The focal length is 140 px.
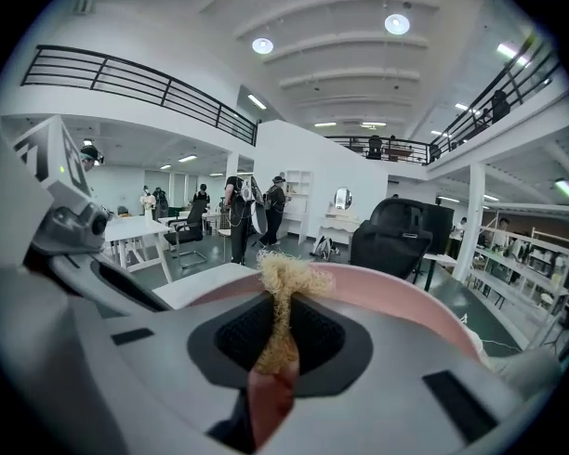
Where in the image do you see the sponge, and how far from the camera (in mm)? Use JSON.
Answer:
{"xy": [282, 284], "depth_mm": 102}

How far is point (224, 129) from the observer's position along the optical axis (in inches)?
120.76

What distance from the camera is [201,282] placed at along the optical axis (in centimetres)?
52.4

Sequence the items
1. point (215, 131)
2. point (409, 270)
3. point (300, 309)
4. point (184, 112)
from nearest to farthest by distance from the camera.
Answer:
point (300, 309), point (409, 270), point (184, 112), point (215, 131)

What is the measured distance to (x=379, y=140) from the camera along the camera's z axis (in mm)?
3583

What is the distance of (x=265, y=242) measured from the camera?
3.049 meters

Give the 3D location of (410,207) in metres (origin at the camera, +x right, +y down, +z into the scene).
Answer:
(0.576, -0.087, 0.510)

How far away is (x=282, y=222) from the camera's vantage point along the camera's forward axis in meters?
3.741

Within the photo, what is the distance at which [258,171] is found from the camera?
12.620 feet

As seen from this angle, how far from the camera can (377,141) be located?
362.0 centimetres

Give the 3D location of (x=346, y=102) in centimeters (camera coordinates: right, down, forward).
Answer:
(243.0, -485.3, 405.8)

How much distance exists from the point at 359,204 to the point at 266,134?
322.0 cm

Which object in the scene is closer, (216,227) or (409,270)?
(409,270)

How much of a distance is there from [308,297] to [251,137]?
15.809ft

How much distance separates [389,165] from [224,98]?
201.65 inches

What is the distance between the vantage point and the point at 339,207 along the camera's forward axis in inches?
128.16

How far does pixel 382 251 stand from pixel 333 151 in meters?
3.252

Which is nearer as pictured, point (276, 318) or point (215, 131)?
point (276, 318)

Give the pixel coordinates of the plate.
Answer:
[407, 305]
